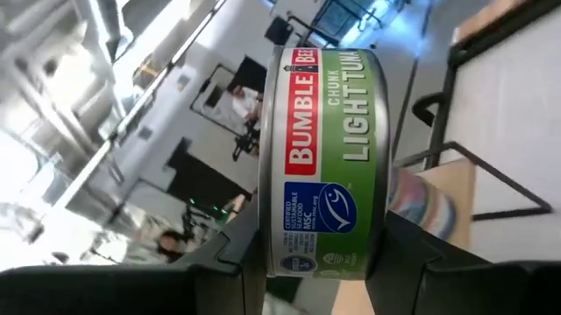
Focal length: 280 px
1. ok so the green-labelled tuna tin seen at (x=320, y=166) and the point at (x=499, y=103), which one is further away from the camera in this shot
the point at (x=499, y=103)
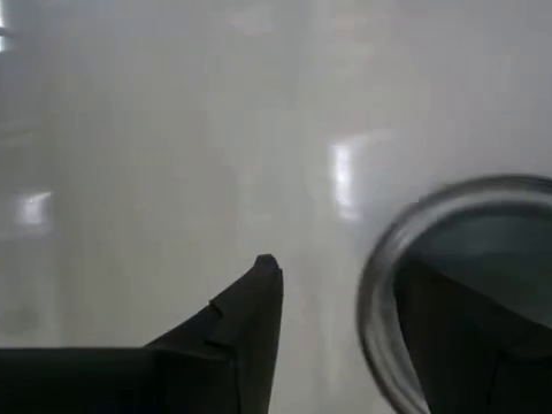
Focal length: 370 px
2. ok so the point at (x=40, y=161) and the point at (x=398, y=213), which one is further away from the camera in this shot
the point at (x=40, y=161)
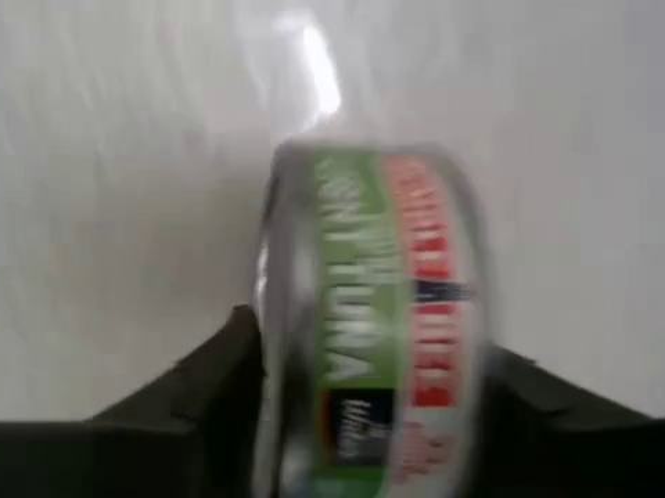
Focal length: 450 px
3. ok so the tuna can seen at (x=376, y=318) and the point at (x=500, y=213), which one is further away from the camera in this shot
the point at (x=500, y=213)
